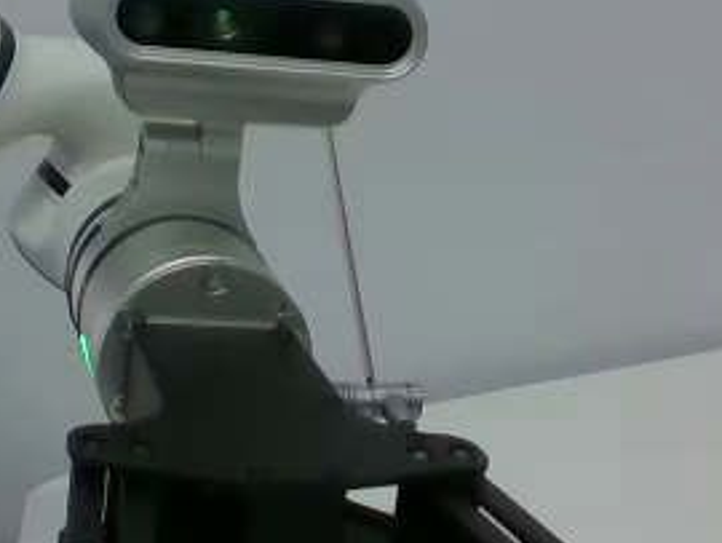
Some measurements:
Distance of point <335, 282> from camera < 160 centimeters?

yep

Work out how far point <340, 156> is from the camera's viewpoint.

85 centimeters

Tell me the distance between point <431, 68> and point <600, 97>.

9 centimeters

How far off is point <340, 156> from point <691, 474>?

26 centimeters

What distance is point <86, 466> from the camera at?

35 centimeters

